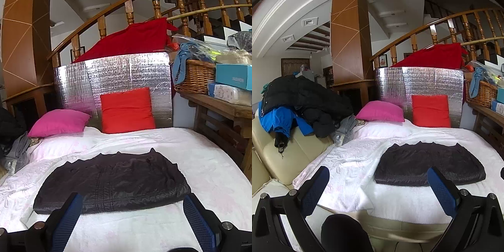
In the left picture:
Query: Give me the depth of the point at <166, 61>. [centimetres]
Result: About 116.8 centimetres.
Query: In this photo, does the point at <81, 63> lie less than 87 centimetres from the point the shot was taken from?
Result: nope
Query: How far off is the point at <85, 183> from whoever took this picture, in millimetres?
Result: Around 471 millimetres.
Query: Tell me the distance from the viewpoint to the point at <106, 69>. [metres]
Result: 1.244 metres or so.
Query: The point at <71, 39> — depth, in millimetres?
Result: Maybe 1208 millimetres.
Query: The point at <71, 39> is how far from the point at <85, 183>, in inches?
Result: Straight line: 51.2 inches.
